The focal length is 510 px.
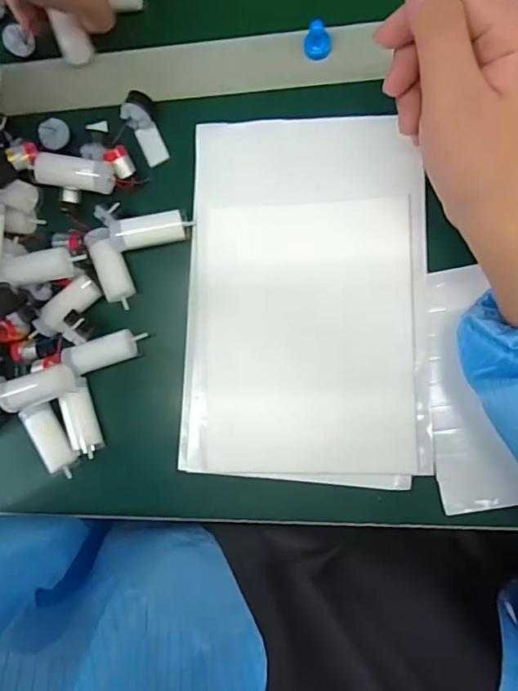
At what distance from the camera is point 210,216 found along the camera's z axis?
34.6cm

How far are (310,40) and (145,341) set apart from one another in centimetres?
23.5

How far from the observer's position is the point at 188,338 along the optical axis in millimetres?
346

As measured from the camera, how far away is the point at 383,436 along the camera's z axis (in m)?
0.325

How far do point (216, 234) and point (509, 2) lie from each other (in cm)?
20.0

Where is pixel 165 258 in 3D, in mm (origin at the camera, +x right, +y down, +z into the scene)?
(-65, -60, 353)

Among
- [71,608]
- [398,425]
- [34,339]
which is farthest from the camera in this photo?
[34,339]

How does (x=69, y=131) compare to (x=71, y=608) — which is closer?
(x=71, y=608)

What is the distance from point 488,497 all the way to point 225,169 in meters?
0.269

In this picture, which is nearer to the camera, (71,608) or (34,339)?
(71,608)

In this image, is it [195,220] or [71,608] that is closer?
[71,608]

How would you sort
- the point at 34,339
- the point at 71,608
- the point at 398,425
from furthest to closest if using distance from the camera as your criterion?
the point at 34,339 > the point at 398,425 > the point at 71,608

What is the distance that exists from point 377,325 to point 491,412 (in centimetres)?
9.2

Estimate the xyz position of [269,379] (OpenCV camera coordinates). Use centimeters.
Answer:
(0.7, 2.3, 34.4)

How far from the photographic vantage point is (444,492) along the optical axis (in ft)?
1.035

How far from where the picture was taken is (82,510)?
343mm

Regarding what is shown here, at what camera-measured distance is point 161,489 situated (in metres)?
0.336

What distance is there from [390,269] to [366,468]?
13.0cm

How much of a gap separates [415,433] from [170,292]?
0.187 meters

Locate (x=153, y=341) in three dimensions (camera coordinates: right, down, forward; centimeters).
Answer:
(-7.3, -0.3, 34.9)

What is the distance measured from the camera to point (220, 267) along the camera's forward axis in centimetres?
34.7

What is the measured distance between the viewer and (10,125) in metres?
0.377

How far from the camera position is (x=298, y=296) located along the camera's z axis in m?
0.347
